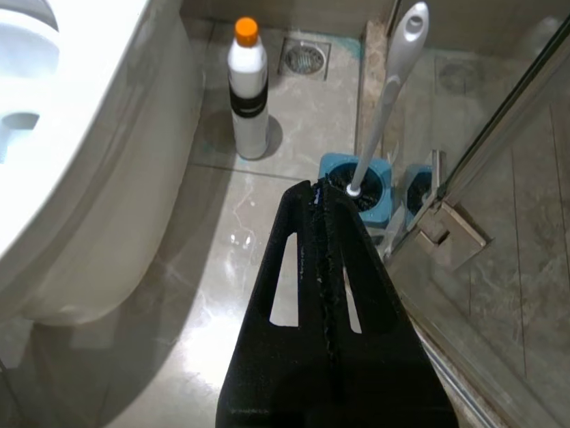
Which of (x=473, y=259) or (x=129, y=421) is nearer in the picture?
(x=473, y=259)

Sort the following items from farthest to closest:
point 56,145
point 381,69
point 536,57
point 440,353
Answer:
1. point 381,69
2. point 440,353
3. point 56,145
4. point 536,57

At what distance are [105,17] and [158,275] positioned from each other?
427 mm

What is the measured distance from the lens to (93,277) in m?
0.539

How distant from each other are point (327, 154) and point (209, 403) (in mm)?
406

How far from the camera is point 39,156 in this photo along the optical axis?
0.342 meters

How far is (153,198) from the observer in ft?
2.122

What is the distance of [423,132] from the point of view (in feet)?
1.599

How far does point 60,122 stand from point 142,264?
0.349 meters

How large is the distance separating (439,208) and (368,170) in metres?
0.205

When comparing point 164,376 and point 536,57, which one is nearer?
point 536,57

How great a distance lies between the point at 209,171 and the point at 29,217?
488mm

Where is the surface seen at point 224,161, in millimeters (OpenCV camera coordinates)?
(-116, -99, 808)

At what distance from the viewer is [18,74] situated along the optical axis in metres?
0.532

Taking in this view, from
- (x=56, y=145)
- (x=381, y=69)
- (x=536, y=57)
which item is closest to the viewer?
(x=536, y=57)

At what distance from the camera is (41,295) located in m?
0.425

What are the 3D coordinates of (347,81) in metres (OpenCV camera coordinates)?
(0.122, -0.266, 0.886)

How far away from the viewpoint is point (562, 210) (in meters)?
0.321

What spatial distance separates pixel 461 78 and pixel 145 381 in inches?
23.19

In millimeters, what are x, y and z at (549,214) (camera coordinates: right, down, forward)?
(195, 0, 331)

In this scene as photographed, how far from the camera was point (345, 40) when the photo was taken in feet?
3.027

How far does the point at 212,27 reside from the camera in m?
0.929

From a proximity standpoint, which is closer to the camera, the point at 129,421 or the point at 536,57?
the point at 536,57
